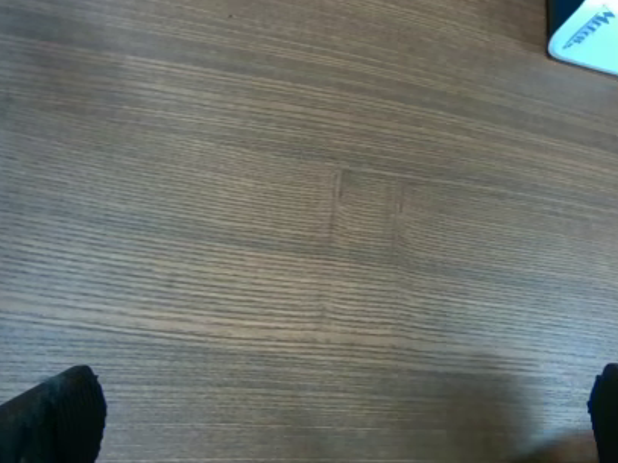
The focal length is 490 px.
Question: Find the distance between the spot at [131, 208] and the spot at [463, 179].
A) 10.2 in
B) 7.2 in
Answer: B

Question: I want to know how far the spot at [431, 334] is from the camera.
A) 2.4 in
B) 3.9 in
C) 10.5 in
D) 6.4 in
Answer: C

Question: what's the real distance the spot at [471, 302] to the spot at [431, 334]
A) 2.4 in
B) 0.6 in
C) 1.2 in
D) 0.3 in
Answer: C

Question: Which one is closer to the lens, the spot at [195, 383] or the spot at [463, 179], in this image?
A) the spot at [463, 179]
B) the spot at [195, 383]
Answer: B

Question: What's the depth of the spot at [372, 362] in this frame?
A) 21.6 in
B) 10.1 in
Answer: B

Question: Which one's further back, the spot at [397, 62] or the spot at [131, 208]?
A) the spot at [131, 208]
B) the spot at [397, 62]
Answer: B

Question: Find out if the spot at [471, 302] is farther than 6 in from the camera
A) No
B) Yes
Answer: B

